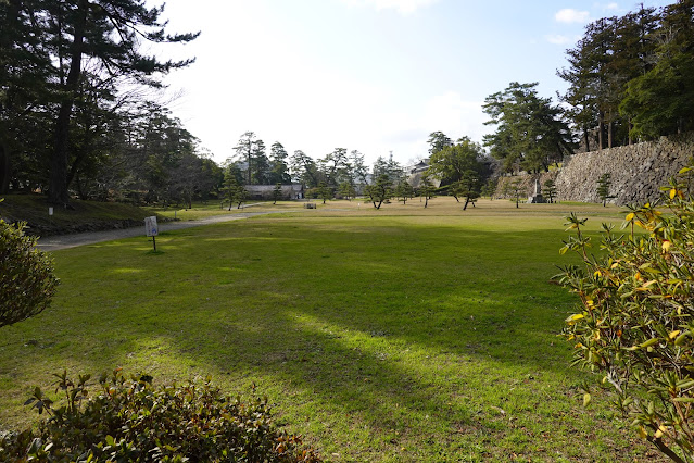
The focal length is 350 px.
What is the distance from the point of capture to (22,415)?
10.8ft

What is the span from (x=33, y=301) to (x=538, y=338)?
234 inches

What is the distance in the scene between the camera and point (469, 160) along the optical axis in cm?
6962

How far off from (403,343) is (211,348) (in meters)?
2.61

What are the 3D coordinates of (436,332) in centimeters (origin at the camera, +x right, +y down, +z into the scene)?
(133, 150, 527)

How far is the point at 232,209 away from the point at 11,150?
2942 cm

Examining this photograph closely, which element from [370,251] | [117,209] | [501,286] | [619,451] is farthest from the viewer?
[117,209]

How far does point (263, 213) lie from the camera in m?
39.2

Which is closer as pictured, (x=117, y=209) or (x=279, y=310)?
(x=279, y=310)

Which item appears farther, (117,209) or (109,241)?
(117,209)

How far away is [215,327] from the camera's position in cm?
550

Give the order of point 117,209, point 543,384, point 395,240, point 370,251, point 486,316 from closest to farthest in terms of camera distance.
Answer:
point 543,384 → point 486,316 → point 370,251 → point 395,240 → point 117,209

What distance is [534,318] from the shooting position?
5719 mm

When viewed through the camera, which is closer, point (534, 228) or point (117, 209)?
point (534, 228)

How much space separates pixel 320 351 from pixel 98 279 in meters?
6.84

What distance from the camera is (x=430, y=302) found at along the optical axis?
656cm

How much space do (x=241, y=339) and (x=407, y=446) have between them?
9.61 ft

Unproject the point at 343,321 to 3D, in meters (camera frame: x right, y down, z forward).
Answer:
(-0.05, 1.46, 5.74)

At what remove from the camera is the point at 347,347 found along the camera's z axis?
478cm

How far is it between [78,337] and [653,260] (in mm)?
6506

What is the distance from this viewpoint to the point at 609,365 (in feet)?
6.04

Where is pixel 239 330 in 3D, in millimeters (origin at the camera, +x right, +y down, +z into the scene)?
(-1635, 1511, 5363)

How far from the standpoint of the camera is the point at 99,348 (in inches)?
187
